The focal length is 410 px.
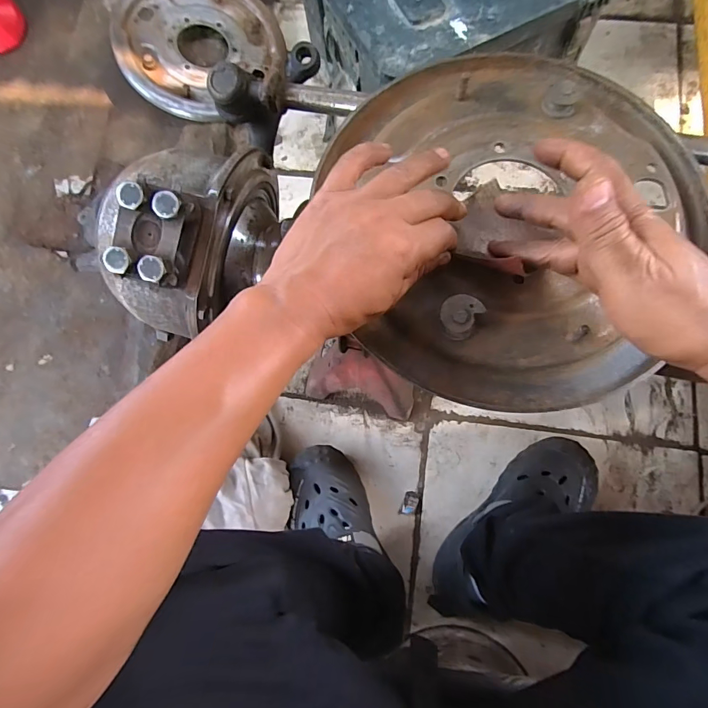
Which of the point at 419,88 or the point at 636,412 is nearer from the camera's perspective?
the point at 419,88

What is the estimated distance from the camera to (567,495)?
21.62 inches

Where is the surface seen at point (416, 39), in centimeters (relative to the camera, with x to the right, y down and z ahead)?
(8.3, -41.3, 53.0)

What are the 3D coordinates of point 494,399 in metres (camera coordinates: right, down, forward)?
(0.101, 0.032, 0.291)

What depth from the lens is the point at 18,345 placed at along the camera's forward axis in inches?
27.34

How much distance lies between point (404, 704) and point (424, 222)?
1.089 feet

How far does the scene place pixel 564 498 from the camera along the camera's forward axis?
0.549 meters

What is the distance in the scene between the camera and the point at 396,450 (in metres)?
0.638

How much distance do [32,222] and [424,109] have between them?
0.747m

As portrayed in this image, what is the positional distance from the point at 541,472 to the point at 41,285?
84.5 centimetres

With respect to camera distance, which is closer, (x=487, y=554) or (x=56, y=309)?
(x=487, y=554)

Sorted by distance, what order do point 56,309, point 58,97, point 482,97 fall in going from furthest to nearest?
point 58,97, point 56,309, point 482,97

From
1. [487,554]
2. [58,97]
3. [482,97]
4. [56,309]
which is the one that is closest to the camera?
[482,97]

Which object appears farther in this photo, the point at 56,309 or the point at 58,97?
the point at 58,97

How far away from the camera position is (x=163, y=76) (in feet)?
2.369

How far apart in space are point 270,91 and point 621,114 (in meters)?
0.308

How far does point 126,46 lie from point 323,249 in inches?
29.68

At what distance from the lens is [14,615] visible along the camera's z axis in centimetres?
15.4

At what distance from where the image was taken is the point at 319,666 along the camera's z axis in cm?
27.9

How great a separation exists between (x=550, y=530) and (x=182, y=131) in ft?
2.766

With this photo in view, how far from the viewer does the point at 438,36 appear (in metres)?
0.527

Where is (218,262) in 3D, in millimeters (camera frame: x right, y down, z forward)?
(-106, -72, 329)

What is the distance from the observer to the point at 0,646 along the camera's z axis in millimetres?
150
